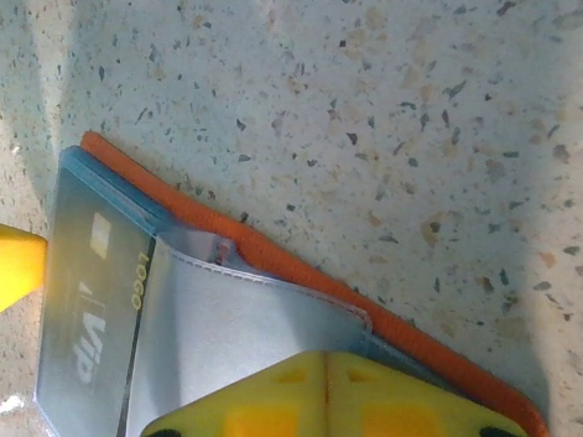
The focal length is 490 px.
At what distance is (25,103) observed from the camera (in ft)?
0.610

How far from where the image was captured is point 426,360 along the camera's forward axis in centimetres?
8.6

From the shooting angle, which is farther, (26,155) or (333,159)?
(26,155)

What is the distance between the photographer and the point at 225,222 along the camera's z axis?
0.382 feet

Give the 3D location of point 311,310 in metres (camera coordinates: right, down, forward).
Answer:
(0.004, 0.018, 0.097)

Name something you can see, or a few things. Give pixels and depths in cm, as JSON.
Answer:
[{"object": "card holder", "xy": [245, 328], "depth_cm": 10.5}]

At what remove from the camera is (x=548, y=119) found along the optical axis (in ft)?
0.227

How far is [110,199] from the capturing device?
0.133m

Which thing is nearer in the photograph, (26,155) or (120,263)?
(120,263)

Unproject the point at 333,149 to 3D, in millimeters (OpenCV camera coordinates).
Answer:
(8, -14, 96)

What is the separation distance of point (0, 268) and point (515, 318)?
157 millimetres

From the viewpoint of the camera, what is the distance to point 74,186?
0.480 feet

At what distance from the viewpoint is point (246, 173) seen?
0.368ft

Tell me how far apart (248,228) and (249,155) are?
17 millimetres

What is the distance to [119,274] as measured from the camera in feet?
0.430

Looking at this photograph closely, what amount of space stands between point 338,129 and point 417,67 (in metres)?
0.020

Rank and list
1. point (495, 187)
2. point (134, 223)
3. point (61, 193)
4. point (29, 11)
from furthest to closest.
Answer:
point (29, 11)
point (61, 193)
point (134, 223)
point (495, 187)

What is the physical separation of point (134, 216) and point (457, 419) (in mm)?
91
